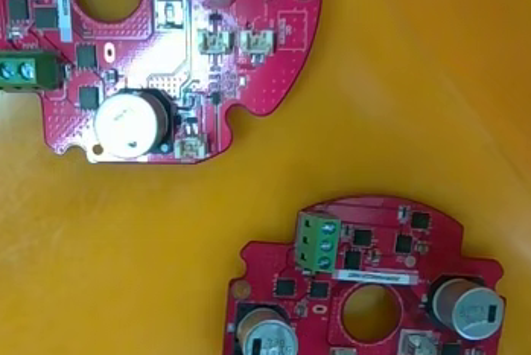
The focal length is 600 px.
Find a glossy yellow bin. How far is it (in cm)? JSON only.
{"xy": [505, 70], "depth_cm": 16.6}
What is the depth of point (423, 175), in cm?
18.4
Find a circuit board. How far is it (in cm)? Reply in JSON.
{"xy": [285, 334], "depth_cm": 16.7}
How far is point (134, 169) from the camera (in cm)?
17.3
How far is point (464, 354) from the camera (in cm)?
19.3
